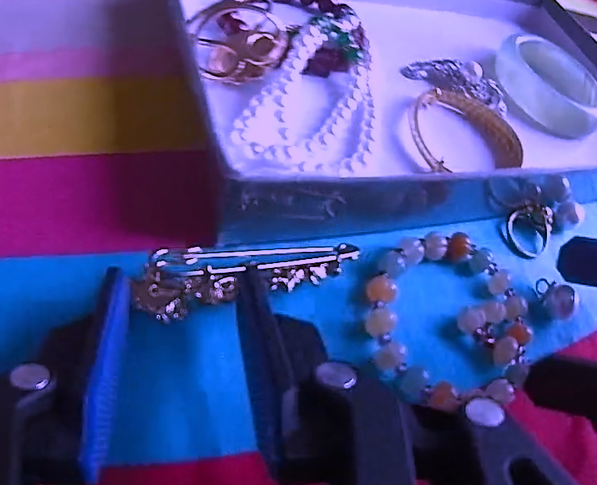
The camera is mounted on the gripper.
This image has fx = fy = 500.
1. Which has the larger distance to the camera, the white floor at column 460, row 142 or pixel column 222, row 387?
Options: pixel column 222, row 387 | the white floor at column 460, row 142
the white floor at column 460, row 142
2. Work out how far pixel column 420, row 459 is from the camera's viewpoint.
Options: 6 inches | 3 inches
3 inches
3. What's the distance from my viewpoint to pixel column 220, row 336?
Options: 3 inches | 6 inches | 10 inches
6 inches
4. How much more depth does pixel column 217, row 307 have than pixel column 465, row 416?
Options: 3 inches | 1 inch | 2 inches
3 inches
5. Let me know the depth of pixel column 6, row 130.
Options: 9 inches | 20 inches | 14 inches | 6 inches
6 inches
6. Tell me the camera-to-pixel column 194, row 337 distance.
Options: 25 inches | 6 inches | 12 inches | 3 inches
6 inches
